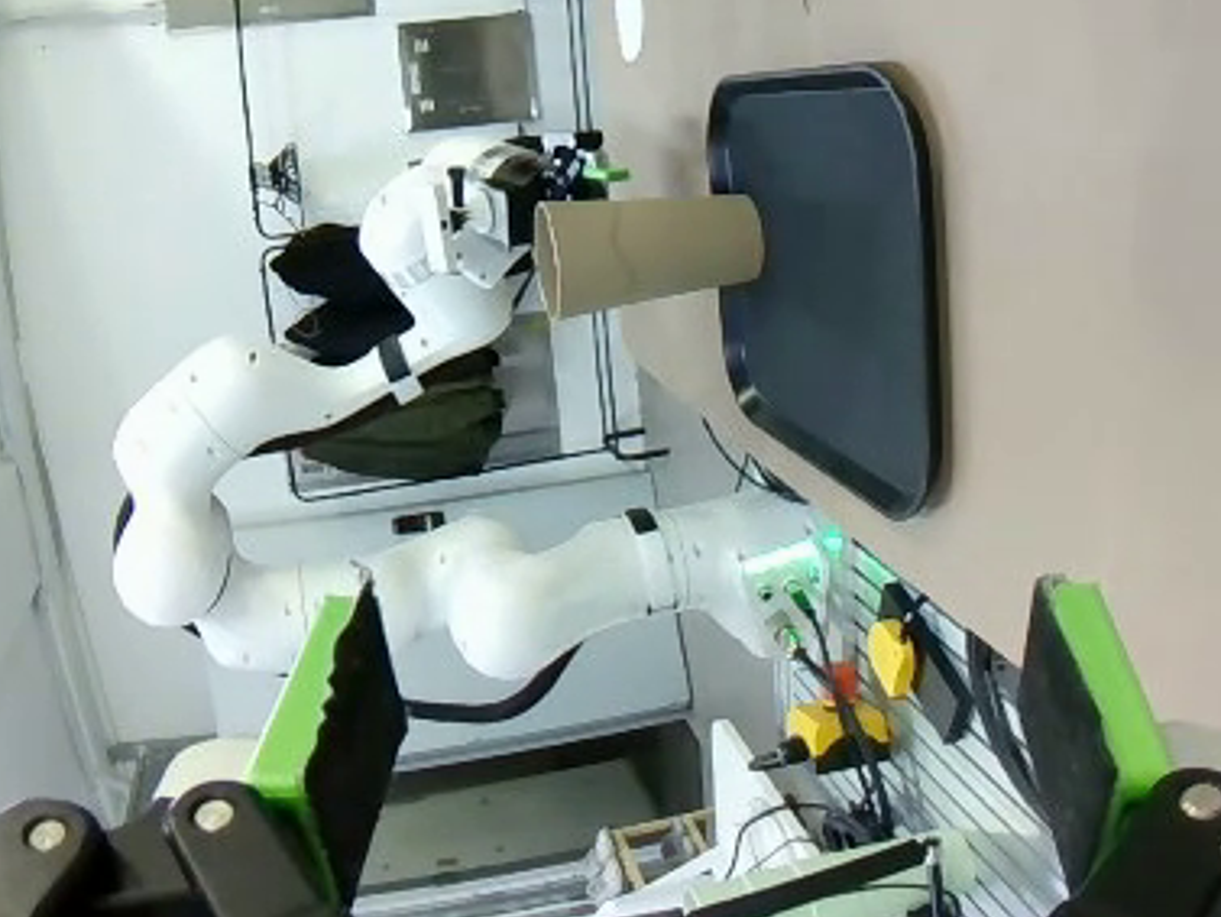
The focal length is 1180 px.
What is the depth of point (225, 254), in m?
4.312
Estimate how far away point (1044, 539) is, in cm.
54.3
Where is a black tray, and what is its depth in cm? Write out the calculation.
Location: (837, 332)
Edges: (814, 72), (845, 485)
Size in pixels = sqrt((845 - 814)**2 + (485 - 72)**2) = 414 px
Actual size ~ 26.3 cm
Depth = focal length * actual size / size in pixels = 1180 * 26.3 / 414 = 75.0 cm
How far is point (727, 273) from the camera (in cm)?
86.1
